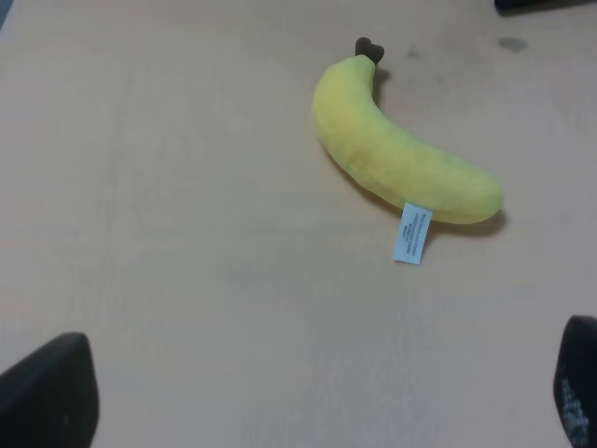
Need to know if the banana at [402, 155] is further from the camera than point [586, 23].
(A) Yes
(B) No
(B) No

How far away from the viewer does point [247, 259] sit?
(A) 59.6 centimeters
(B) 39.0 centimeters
(B) 39.0 centimeters

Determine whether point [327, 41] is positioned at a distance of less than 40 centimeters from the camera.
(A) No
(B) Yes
(A) No

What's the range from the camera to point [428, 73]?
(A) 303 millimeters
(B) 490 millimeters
(B) 490 millimeters

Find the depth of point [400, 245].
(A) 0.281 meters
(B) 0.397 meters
(B) 0.397 meters

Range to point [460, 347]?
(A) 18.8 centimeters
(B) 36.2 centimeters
(B) 36.2 centimeters

